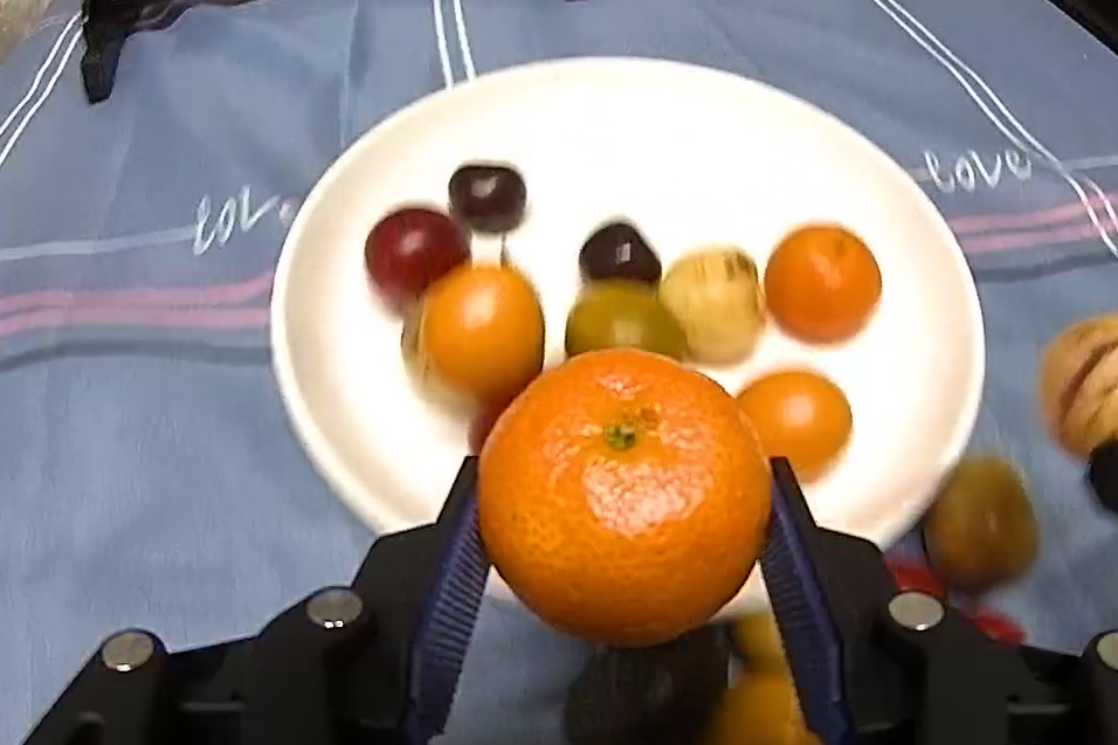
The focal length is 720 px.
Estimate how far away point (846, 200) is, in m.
0.30
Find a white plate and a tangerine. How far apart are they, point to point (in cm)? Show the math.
White plate: at (703, 157), depth ~ 32.6 cm
Tangerine: at (625, 484), depth ~ 9.2 cm
Offset across the image ~ 9.4 cm
Depth offset = 32.6 - 9.2 = 23.4 cm
Total distance = sqrt(offset across the image**2 + depth offset**2) = sqrt(9.4**2 + 23.4**2) = 25.2 cm
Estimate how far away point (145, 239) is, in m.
0.28
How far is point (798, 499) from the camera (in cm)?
10.2
